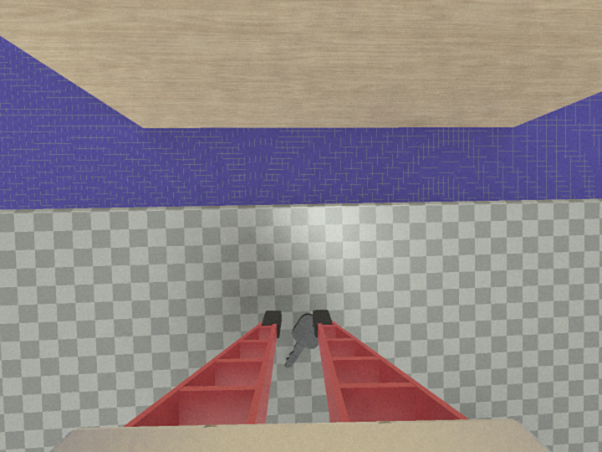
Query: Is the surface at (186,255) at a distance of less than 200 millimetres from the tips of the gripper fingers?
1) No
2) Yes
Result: 2
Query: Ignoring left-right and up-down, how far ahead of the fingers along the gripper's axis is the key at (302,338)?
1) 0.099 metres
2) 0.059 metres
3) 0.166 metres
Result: 2
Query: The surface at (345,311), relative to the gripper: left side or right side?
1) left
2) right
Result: 2
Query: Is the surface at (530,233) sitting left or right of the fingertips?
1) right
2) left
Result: 1
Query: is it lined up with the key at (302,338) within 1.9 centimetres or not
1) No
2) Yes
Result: 1
